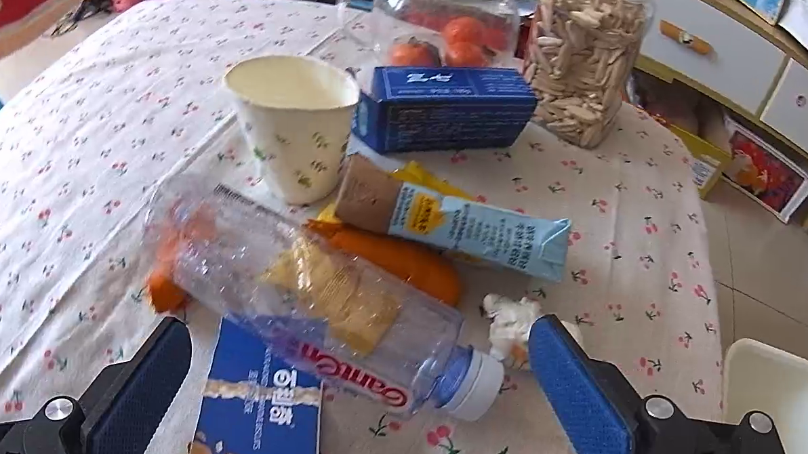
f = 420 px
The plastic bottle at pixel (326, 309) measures 53 mm across.
